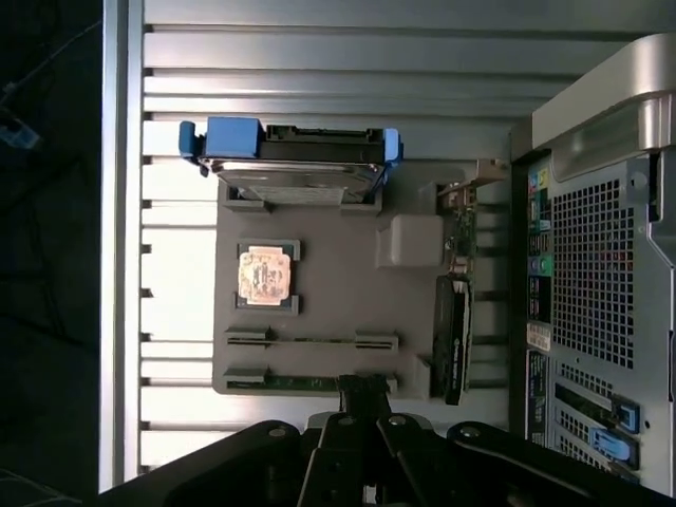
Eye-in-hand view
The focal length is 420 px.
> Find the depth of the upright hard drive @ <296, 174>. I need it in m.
0.230
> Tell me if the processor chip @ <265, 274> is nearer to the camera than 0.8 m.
Yes.
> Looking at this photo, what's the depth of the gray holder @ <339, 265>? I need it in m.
0.364
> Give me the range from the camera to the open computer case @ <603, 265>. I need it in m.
0.261
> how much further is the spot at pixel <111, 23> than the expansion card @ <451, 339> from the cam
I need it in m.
0.075
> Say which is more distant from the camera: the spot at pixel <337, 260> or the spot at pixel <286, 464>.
spot at pixel <337, 260>
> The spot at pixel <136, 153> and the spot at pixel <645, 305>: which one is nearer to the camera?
spot at pixel <645, 305>
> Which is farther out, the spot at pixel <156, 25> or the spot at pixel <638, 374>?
spot at pixel <156, 25>
